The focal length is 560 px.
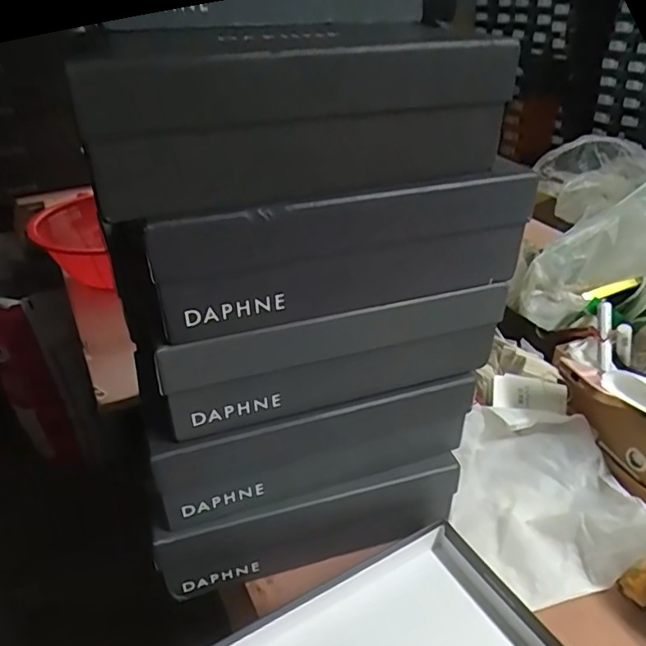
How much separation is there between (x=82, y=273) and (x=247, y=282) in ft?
2.275

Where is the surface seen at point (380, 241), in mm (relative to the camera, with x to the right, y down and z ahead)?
(43, -61, 414)

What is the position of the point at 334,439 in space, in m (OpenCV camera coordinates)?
(0.011, 0.106, 0.511)

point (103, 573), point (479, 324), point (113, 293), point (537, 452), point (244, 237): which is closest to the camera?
point (244, 237)

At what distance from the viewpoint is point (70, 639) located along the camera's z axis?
116.4 centimetres

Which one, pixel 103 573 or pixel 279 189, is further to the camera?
pixel 103 573

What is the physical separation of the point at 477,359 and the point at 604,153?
570mm

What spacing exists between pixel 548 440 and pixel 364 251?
0.380 metres

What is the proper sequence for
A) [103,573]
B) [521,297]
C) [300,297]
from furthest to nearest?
[103,573], [521,297], [300,297]

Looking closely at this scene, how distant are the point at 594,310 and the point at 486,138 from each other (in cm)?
36.4

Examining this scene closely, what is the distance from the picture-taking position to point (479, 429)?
654mm

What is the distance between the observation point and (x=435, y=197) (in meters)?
0.413

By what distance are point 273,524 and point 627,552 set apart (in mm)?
337

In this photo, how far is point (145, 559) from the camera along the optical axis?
129.0 cm

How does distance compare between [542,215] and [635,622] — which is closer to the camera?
[635,622]

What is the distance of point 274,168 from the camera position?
378 millimetres

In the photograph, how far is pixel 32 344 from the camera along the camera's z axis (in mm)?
1251

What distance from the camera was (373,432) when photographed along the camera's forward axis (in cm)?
52.5

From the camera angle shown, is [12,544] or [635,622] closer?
[635,622]

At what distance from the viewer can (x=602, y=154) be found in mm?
894

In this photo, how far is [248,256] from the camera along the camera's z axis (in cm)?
37.5

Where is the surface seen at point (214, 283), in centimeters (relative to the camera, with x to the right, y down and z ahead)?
(-7.3, -2.6, 37.5)

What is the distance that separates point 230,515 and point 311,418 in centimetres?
12.0
